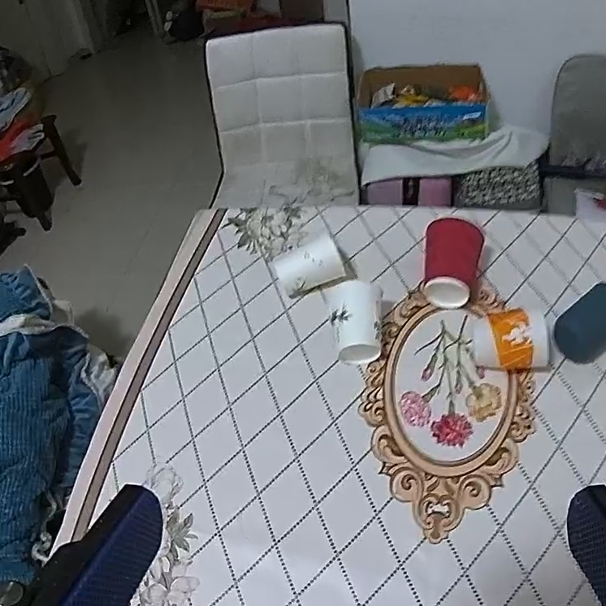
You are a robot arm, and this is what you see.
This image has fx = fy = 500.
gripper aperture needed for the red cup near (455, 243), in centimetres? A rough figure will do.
Close to 7 centimetres.
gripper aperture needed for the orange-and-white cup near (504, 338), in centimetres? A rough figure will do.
Close to 10 centimetres.
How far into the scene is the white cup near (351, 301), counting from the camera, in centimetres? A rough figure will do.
The camera is 63 centimetres from the white cup near (351, 301).
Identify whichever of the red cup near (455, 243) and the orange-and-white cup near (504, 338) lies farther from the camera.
The red cup is further away.
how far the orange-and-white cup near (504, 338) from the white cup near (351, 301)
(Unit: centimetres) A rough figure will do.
About 20 centimetres, straight-line.
